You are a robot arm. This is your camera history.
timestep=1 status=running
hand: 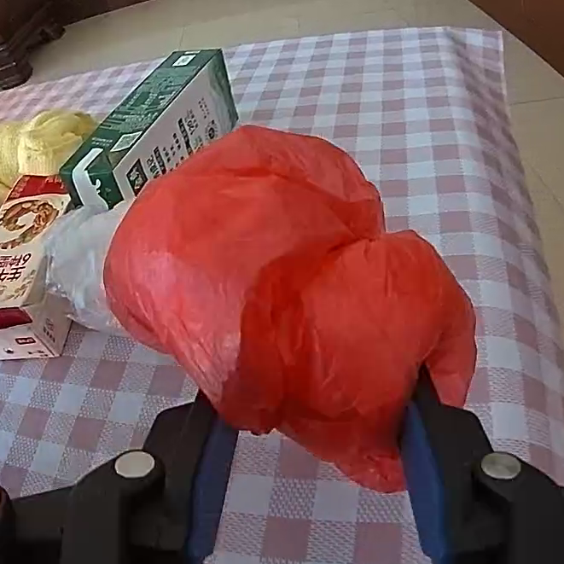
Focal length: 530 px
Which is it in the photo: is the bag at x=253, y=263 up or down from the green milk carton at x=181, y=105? Down
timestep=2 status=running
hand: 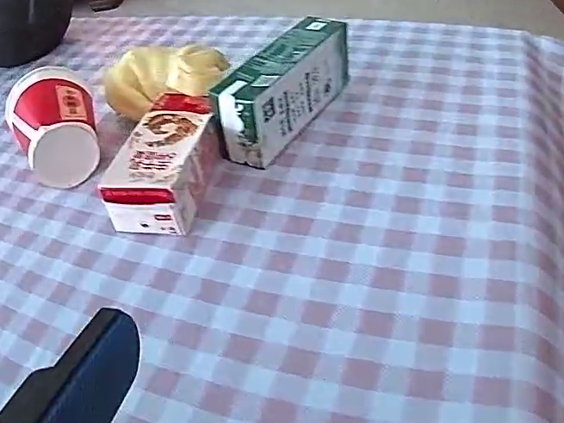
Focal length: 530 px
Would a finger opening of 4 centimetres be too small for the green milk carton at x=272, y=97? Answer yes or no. Yes
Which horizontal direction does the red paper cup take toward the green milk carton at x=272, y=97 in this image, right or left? Right
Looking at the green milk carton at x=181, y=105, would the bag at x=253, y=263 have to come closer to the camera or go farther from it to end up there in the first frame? Farther
